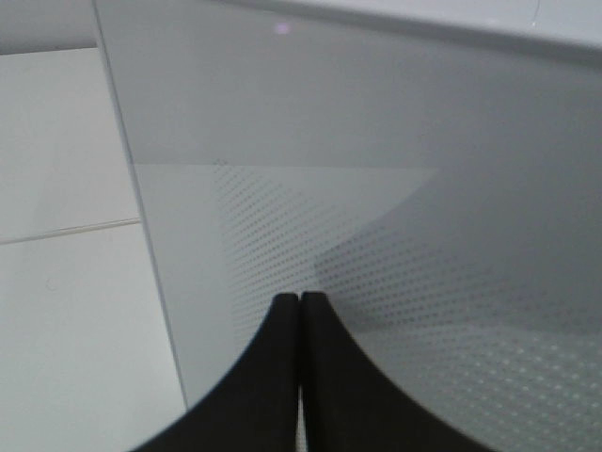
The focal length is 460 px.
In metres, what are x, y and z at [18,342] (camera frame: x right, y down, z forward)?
(-0.189, 0.092, 0.316)

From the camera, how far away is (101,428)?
265 mm

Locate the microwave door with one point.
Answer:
(376, 188)

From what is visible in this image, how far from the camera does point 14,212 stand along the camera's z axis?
0.432 metres

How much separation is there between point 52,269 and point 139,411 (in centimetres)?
15.6

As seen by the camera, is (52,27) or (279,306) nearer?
(279,306)

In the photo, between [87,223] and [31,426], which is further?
[87,223]

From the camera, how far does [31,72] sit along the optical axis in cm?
72.4

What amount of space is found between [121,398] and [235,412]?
0.245 meters

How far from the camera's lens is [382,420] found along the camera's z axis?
6.6 centimetres

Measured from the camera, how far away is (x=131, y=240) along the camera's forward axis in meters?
0.395

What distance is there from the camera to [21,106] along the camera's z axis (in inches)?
24.60

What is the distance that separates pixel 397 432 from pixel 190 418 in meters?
0.029

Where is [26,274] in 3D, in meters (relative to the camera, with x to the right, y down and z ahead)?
(-0.213, 0.054, 0.366)

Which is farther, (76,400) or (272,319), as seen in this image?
(76,400)

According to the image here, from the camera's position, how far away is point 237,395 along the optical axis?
2.89 inches

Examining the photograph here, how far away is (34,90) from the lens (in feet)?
2.189

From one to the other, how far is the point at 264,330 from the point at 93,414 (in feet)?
0.751
